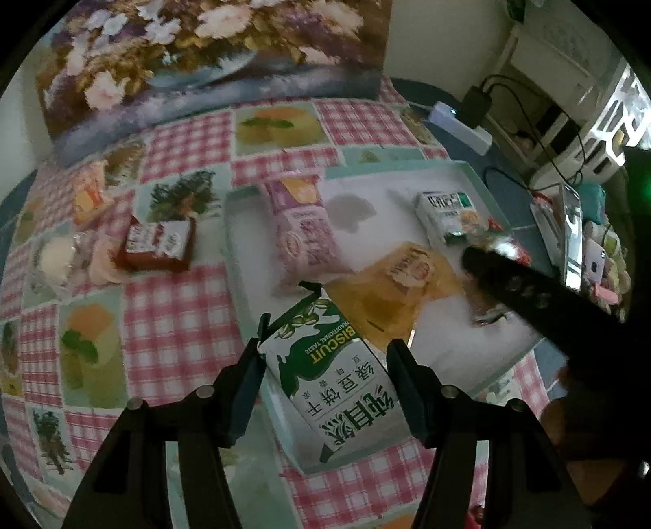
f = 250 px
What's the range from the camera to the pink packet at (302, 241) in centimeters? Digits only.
18.0
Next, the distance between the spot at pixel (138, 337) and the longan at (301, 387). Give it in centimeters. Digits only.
longan not visible
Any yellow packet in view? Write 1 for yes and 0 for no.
1
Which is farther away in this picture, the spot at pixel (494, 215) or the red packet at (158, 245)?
spot at pixel (494, 215)
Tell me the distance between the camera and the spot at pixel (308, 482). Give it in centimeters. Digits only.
14.9
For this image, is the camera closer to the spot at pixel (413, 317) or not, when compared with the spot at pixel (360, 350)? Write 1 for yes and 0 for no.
0
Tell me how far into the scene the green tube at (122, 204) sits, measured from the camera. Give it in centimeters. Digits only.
not visible
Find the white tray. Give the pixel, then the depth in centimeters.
(244, 285), 20.1 cm
